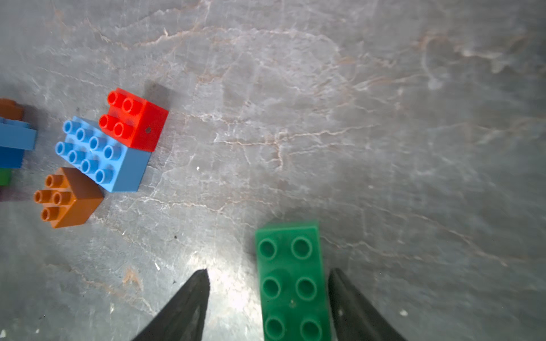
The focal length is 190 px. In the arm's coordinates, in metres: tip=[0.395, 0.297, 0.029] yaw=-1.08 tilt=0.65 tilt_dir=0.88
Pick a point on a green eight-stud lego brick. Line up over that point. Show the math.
Green eight-stud lego brick: pixel (289, 255)
Going straight down, the gripper lands at: (269, 279)
Offset right in the image ≈ 0.012 m
Offset up in the image ≈ 0.014 m
Image right, in the arm's axes = (cos(yaw), sin(yaw)) = (cos(-1.08), sin(-1.08)) = (0.471, -0.882)
Image up, in the arm's axes = (-sin(yaw), cos(yaw)) = (0.882, 0.471)
Move = offset right · image right + offset up · image up = 0.012 · (0.471, -0.882) + 0.014 · (0.882, 0.471) = (0.018, -0.004) m
New position = tip + move = (0.395, 0.297) + (0.018, -0.004) = (0.413, 0.293) m
Distance to move = √(0.018² + (-0.004)²) = 0.018 m
Already lined up (within 0.02 m)? 0.018 < 0.02, so yes
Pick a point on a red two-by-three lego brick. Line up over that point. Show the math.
Red two-by-three lego brick: pixel (133, 121)
Going straight down, the gripper lands at: (269, 279)
Offset right in the image ≈ -0.094 m
Offset up in the image ≈ 0.084 m
Image right, in the arm's axes = (cos(yaw), sin(yaw)) = (cos(-1.08), sin(-1.08)) = (0.471, -0.882)
Image up, in the arm's axes = (-sin(yaw), cos(yaw)) = (0.882, 0.471)
Move = offset right · image right + offset up · image up = -0.094 · (0.471, -0.882) + 0.084 · (0.882, 0.471) = (0.030, 0.122) m
New position = tip + move = (0.395, 0.297) + (0.030, 0.122) = (0.425, 0.419) m
Distance to move = √(0.030² + 0.122²) = 0.126 m
Already lined up (within 0.02 m)? 0.126 ≥ 0.02, so no
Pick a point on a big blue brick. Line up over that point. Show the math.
Big blue brick: pixel (114, 164)
Going straight down, the gripper lands at: (269, 279)
Offset right in the image ≈ -0.109 m
Offset up in the image ≈ 0.058 m
Image right, in the arm's axes = (cos(yaw), sin(yaw)) = (cos(-1.08), sin(-1.08)) = (0.471, -0.882)
Image up, in the arm's axes = (-sin(yaw), cos(yaw)) = (0.882, 0.471)
Move = offset right · image right + offset up · image up = -0.109 · (0.471, -0.882) + 0.058 · (0.882, 0.471) = (0.000, 0.123) m
New position = tip + move = (0.395, 0.297) + (0.000, 0.123) = (0.395, 0.420) m
Distance to move = √(0.000² + 0.123²) = 0.123 m
Already lined up (within 0.02 m)? 0.123 ≥ 0.02, so no
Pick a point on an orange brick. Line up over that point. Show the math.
Orange brick: pixel (71, 198)
Going straight down, the gripper lands at: (269, 279)
Offset right in the image ≈ -0.152 m
Offset up in the image ≈ 0.036 m
Image right, in the arm's axes = (cos(yaw), sin(yaw)) = (cos(-1.08), sin(-1.08)) = (0.471, -0.882)
Image up, in the arm's axes = (-sin(yaw), cos(yaw)) = (0.882, 0.471)
Move = offset right · image right + offset up · image up = -0.152 · (0.471, -0.882) + 0.036 · (0.882, 0.471) = (-0.040, 0.151) m
New position = tip + move = (0.395, 0.297) + (-0.040, 0.151) = (0.355, 0.448) m
Distance to move = √((-0.040)² + 0.151²) = 0.156 m
Already lined up (within 0.02 m)? 0.156 ≥ 0.02, so no
